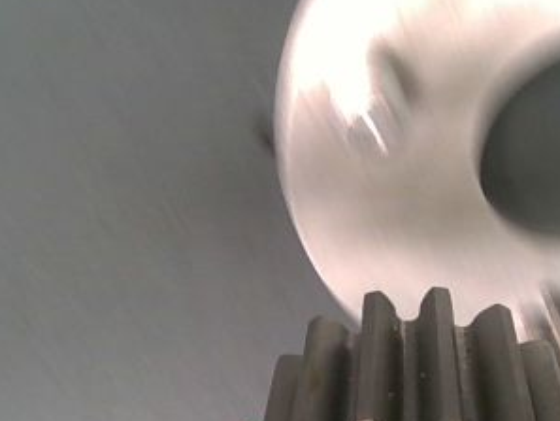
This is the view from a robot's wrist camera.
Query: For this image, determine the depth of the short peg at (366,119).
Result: 16.4 centimeters
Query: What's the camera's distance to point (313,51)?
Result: 16.2 centimeters
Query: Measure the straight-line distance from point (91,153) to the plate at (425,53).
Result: 8.0 centimeters
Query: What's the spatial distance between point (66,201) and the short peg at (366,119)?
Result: 7.6 centimeters
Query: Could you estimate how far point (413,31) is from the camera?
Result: 15.7 centimeters
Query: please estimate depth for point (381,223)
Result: 17.7 centimeters
